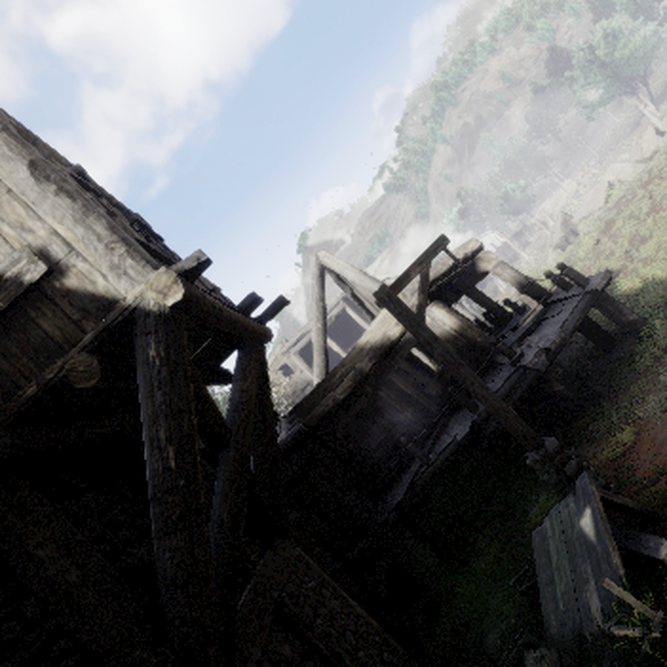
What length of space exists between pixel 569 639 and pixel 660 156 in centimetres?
2214

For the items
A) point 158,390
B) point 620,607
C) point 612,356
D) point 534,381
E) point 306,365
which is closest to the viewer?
point 158,390

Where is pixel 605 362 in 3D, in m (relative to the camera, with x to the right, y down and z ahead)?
(6.72, 0.68, 14.70)

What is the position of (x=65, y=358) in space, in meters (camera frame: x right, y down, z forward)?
(-2.27, 0.20, 5.31)

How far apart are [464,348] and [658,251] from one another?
22.8 ft

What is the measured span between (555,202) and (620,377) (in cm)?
6484

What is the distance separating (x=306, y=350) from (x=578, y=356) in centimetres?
2475

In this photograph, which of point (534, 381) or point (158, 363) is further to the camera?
point (534, 381)

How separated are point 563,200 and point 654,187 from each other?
172ft

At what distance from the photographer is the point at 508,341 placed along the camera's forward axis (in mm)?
16903

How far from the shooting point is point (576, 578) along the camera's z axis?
6923 millimetres

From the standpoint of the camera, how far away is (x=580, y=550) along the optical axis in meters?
7.05

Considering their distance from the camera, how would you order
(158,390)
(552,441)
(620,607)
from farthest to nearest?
1. (552,441)
2. (620,607)
3. (158,390)

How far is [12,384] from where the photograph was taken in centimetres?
541

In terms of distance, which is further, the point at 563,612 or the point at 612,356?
the point at 612,356

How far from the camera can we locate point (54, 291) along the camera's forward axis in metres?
5.48

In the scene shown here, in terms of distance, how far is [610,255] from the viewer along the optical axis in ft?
70.8

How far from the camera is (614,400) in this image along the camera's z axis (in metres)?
11.7

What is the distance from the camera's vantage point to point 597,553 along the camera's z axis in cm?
668

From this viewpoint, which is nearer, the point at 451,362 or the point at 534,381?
the point at 451,362

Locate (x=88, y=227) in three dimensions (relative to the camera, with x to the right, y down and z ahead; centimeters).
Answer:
(-214, -95, 542)

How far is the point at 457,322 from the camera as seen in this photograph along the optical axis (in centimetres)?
1554

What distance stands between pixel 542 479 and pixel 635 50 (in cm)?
5828
